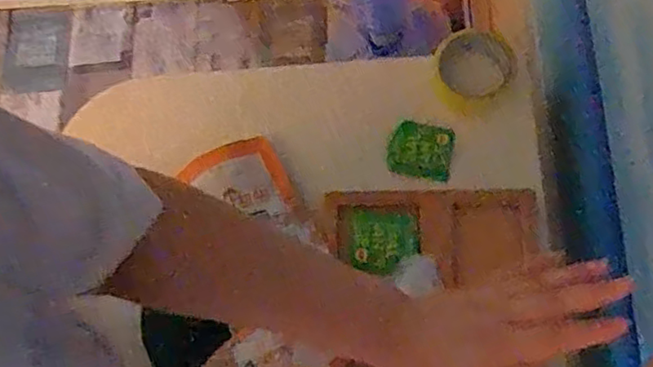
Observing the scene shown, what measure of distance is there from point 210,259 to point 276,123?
0.267m

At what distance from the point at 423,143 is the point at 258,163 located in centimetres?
19.2

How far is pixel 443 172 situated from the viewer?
27.69 inches

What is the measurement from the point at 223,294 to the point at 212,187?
11.7 centimetres

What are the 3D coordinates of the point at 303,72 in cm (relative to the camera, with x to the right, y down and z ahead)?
(-3.0, -14.4, 78.8)

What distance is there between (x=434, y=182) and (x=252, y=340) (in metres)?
0.270

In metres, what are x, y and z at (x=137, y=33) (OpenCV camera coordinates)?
(-0.439, -0.351, 1.443)

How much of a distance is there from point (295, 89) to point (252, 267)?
254 mm

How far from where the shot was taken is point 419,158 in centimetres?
71.0

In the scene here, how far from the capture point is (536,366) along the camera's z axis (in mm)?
610

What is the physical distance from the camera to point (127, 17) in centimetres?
142.4

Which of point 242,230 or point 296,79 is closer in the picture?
point 242,230

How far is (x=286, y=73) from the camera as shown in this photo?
2.553ft

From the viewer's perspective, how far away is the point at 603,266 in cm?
39.8

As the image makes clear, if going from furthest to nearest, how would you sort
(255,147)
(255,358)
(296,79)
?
(296,79)
(255,147)
(255,358)

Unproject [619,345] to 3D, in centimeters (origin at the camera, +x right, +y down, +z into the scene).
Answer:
(28.5, 15.8, 58.0)

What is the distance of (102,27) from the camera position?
4.660 ft

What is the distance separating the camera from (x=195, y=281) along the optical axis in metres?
0.638

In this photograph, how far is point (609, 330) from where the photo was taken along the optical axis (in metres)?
0.585

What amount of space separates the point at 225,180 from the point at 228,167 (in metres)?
0.015

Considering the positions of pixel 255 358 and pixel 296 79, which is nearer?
pixel 255 358

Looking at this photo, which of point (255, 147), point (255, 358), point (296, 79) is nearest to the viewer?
point (255, 358)
